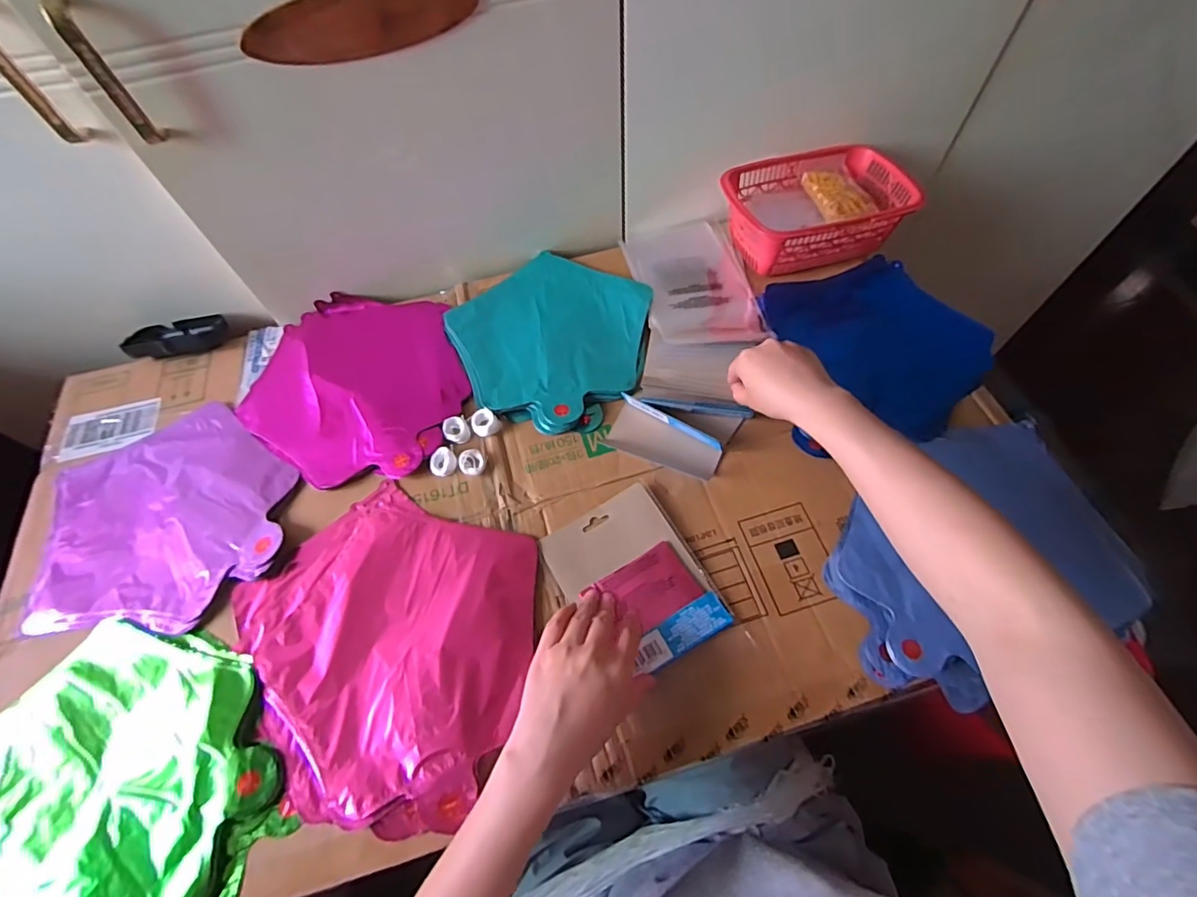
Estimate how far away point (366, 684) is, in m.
0.437
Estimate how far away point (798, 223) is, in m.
0.613
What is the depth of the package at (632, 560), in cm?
47.2
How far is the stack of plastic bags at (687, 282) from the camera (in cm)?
64.0
